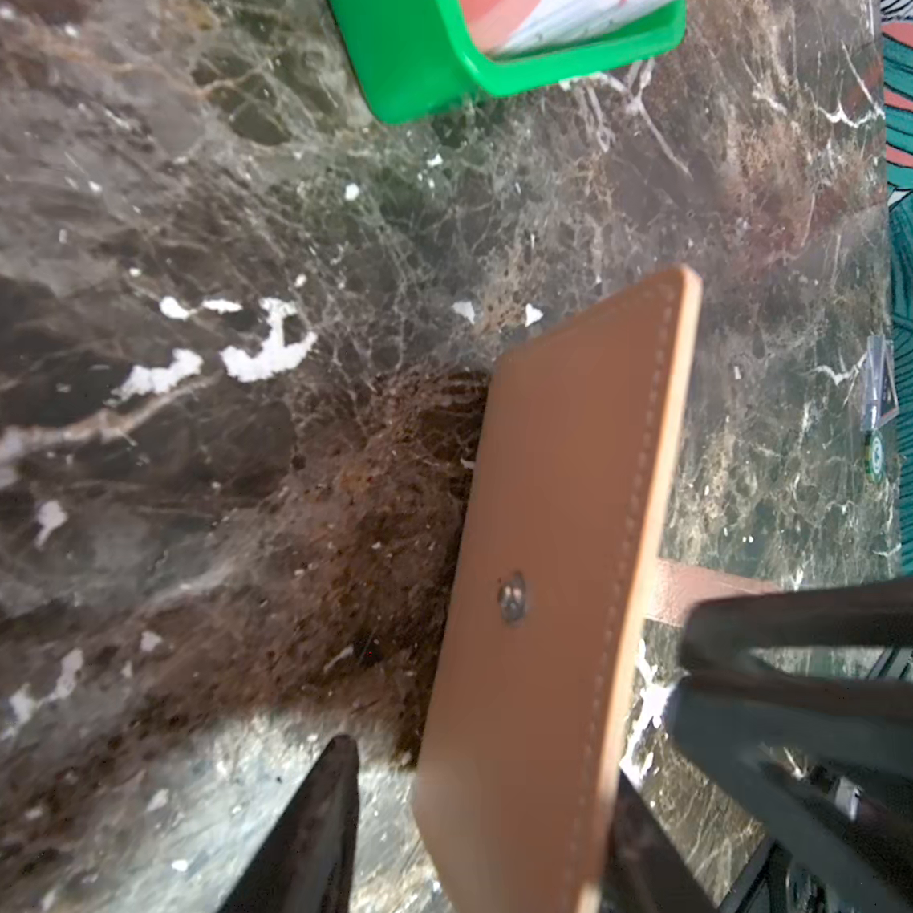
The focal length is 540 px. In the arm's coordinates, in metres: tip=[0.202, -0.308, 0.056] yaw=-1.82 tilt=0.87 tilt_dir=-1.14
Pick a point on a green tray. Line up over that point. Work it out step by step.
Green tray: at (419, 64)
Going straight down, the gripper lands at: (460, 762)
Offset right in the picture ≈ 0.000 m
Offset up in the picture ≈ 0.125 m
Picture right, in the arm's axes = (cos(yaw), sin(yaw)) = (cos(-1.82), sin(-1.82)) = (-0.247, -0.969)
Picture up, in the arm's axes = (-sin(yaw), cos(yaw)) = (0.969, -0.247)
Move = offset right × picture right + offset up × picture up = 0.000 × (-0.247, -0.969) + 0.125 × (0.969, -0.247) = (0.121, -0.031) m
Goal = tip + move = (0.202, -0.308) + (0.121, -0.031) = (0.323, -0.339) m
Distance to move = √(0.121² + (-0.031)²) = 0.125 m
Lined up before the move (within 0.02 m)? 0.125 ≥ 0.02, so no
